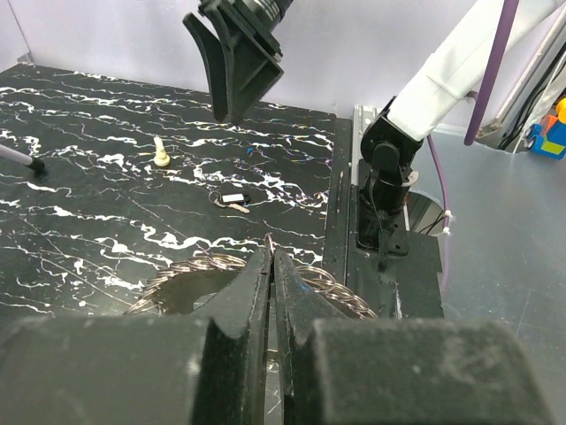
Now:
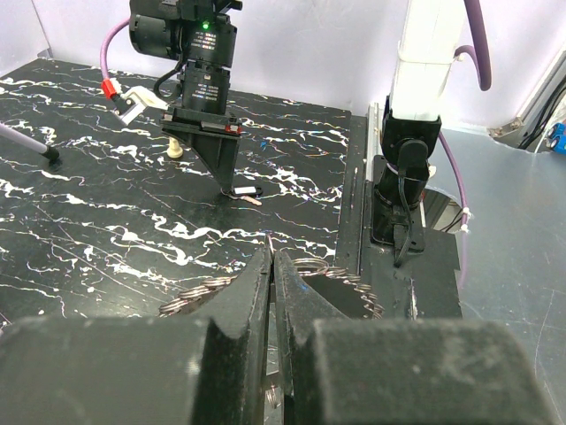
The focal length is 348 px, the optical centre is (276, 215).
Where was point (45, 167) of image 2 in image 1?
[31, 179]
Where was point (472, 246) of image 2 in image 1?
[454, 248]
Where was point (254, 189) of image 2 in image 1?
[241, 197]
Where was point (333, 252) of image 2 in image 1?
[320, 258]
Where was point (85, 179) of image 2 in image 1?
[72, 190]
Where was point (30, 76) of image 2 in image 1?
[11, 83]
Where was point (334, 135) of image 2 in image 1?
[320, 139]
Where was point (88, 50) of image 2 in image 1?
[71, 54]
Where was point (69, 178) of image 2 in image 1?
[56, 189]
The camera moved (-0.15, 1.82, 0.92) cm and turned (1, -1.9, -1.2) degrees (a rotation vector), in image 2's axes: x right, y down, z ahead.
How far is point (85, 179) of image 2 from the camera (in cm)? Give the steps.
Same point in image 1: (72, 190)
Lens distortion: small
Without the rotation = (72, 190) rotated by (-1, 1.9, 1.2) degrees = (88, 192)
Parallax in y = 192 - 179 = 13 px
Pixels from centre = 192 - 215 = -23 px
Depth = (focal length · move down - pixels from centre · move ahead) / parallax = (348 · 1.82 - (-23) · 0.92) / 13 = (633.36 - (-21.16)) / 13 = 654.52 / 13 = 50.3 cm
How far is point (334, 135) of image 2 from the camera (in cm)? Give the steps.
Same point in image 1: (320, 139)
Lens distortion: small
Without the rotation = (320, 139) rotated by (-1, 1.9, 1.2) degrees = (333, 146)
Parallax in y = 146 - 135 = 11 px
Pixels from centre = 146 - 215 = -69 px
Depth = (focal length · move down - pixels from centre · move ahead) / parallax = (348 · 1.82 - (-69) · 0.92) / 11 = (633.36 - (-63.48)) / 11 = 696.84 / 11 = 63.3 cm
